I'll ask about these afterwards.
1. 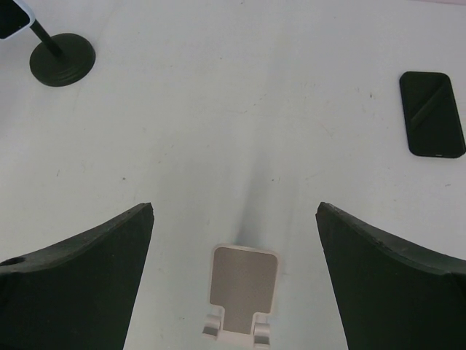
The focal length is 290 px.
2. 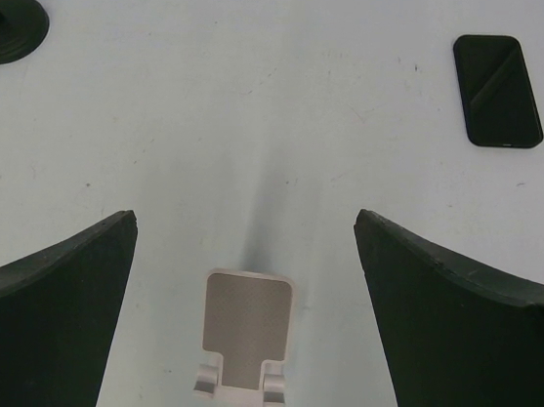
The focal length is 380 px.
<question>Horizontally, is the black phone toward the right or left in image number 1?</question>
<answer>Right</answer>
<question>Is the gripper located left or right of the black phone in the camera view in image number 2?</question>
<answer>Left</answer>
